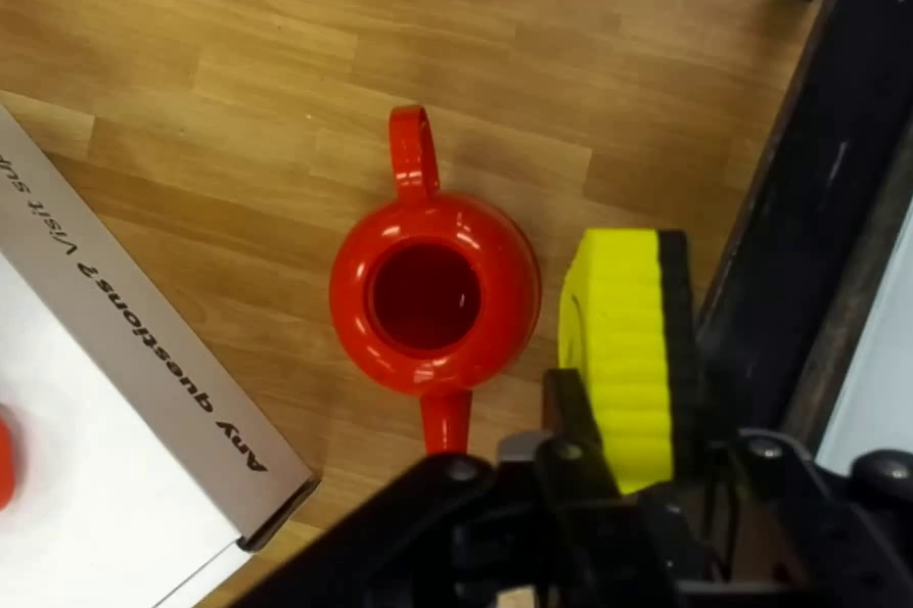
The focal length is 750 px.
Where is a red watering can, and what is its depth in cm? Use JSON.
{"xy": [434, 271], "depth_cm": 38.0}
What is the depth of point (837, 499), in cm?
10.8
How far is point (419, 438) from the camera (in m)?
0.443
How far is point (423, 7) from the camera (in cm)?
42.4
